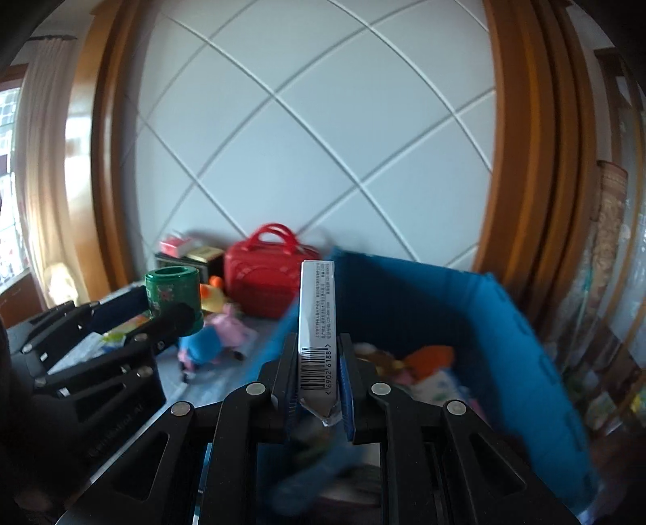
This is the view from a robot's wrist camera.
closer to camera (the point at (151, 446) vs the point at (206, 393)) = point at (151, 446)
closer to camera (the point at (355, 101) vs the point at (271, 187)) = point at (355, 101)
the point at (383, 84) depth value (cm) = 53
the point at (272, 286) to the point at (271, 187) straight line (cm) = 30
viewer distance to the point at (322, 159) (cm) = 66
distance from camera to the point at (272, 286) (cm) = 70
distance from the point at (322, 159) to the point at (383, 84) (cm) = 29
